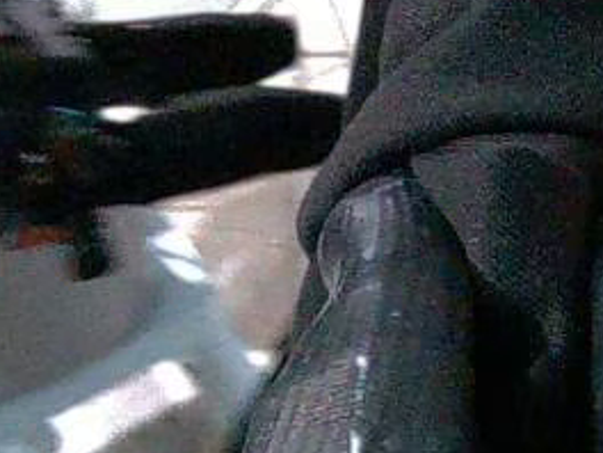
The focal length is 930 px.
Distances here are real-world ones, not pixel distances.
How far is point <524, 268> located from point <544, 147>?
15 millimetres

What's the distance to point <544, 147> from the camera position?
81 millimetres

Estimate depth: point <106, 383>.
915 millimetres

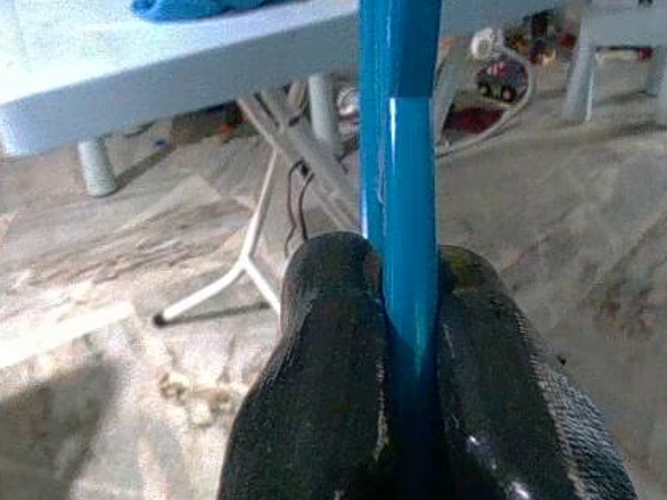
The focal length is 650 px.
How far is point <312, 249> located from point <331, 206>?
1151 millimetres

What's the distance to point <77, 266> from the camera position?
1507 millimetres

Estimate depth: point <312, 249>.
85 millimetres

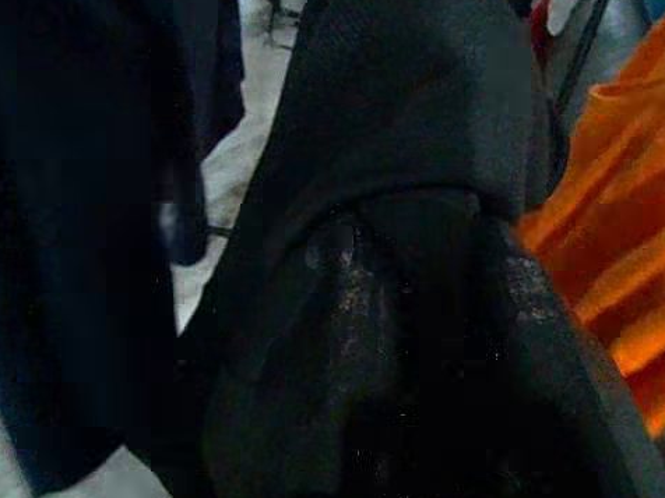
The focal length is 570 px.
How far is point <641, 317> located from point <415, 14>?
259 millimetres

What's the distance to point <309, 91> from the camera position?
104 millimetres

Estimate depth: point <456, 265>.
73 millimetres

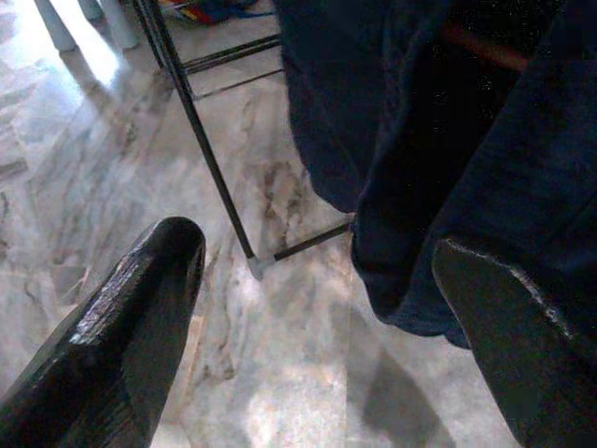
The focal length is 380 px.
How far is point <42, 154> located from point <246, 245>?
756 millimetres

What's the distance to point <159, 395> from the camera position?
74 millimetres

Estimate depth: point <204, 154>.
627 millimetres

